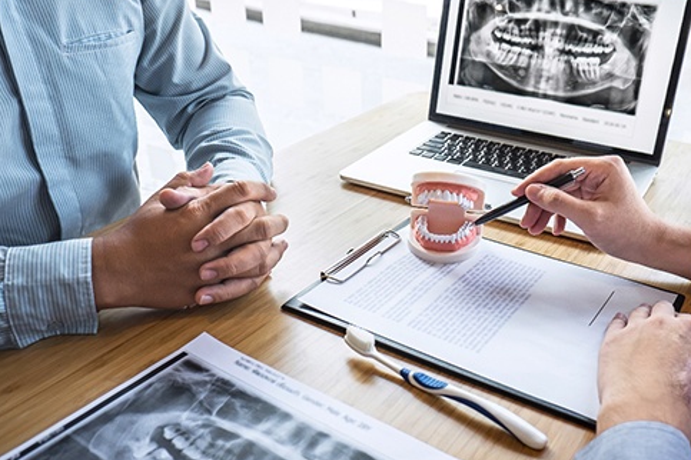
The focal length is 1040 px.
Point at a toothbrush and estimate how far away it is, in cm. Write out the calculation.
Location: (448, 390)
Edges: (345, 336), (545, 443)
Size in pixels = √((545 − 345)² + (443 − 336)²) = 227 px
Physical size ≈ 15.4 cm
Distance from the camera = focal length × physical size / size in pixels = 1040 × 15.4 / 227 = 70.6 cm
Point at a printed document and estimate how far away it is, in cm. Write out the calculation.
Location: (492, 316)
Edges: (304, 293), (678, 302)
Size in pixels = √((678 − 304)² + (302 − 293)²) = 374 px
Physical size ≈ 28.9 cm
Distance from the camera = focal length × physical size / size in pixels = 1040 × 28.9 / 374 = 80.4 cm
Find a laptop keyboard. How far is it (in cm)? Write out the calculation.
Location: (484, 155)
Edges: (411, 150), (562, 156)
Size in pixels = √((562 − 411)² + (156 − 150)²) = 151 px
Physical size ≈ 15.3 cm
Distance from the camera = focal length × physical size / size in pixels = 1040 × 15.3 / 151 = 105.4 cm
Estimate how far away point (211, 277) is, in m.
0.803
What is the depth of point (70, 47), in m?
0.945
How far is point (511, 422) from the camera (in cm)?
69.4
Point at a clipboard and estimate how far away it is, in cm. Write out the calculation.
Location: (459, 363)
Edges: (308, 286), (677, 309)
Size in pixels = √((677 − 308)² + (309 − 286)²) = 370 px
Physical size ≈ 28.6 cm
Distance from the camera = focal length × physical size / size in pixels = 1040 × 28.6 / 370 = 80.4 cm
